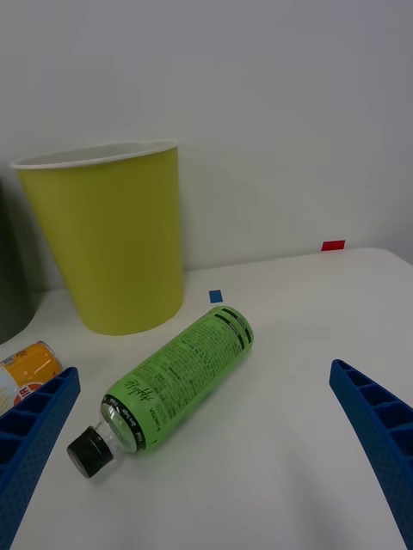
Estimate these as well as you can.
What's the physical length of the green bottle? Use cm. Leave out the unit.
20.4
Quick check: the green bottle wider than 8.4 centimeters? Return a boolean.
False
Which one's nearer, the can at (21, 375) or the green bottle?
green bottle
